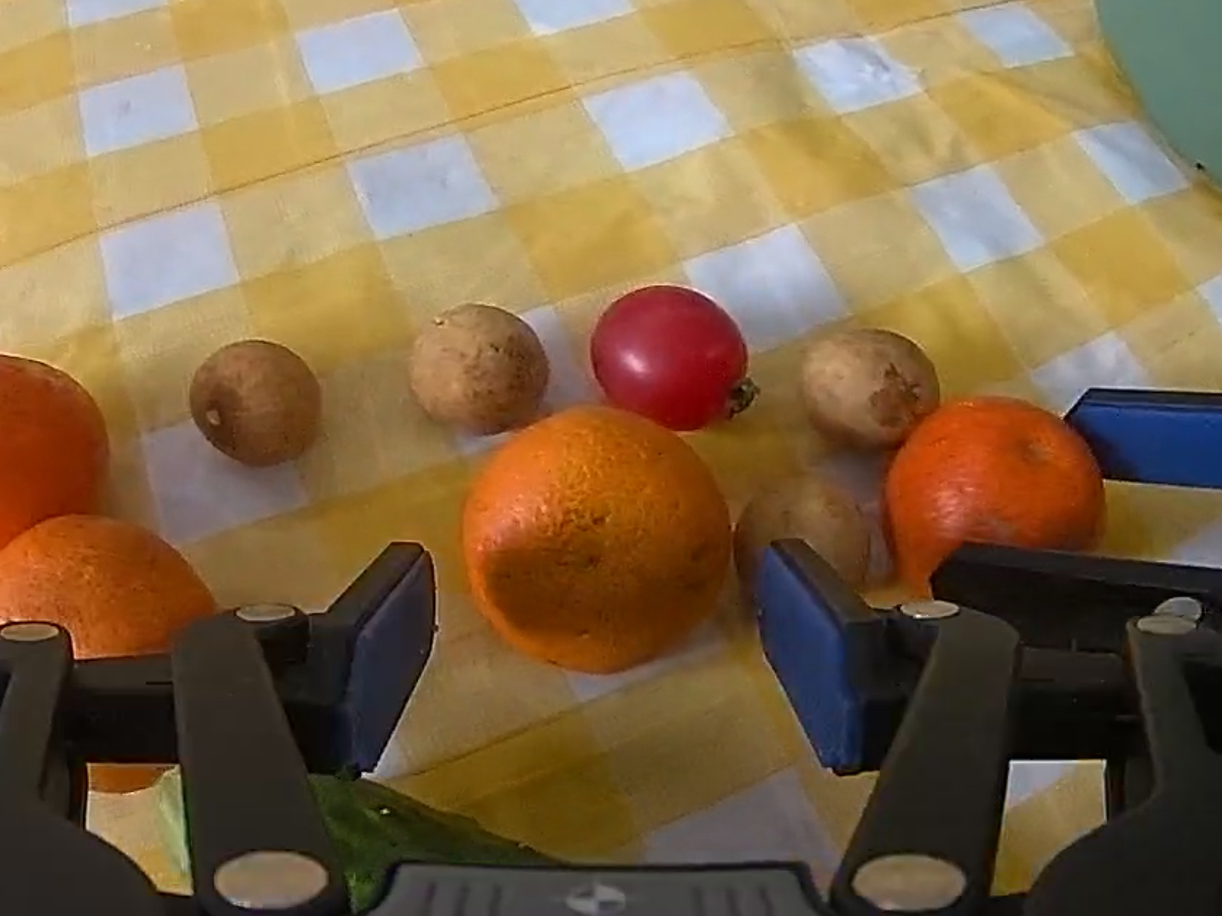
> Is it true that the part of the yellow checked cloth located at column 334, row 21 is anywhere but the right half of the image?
yes
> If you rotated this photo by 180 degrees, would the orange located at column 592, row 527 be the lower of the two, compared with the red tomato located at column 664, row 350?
no
